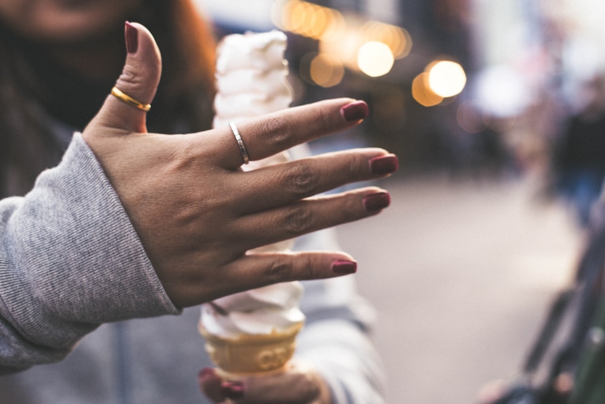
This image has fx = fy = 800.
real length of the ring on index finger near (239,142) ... 0.023 meters.
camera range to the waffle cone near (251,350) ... 0.506 meters.
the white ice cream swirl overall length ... 0.184 meters.
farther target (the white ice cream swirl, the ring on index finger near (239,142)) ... The white ice cream swirl.
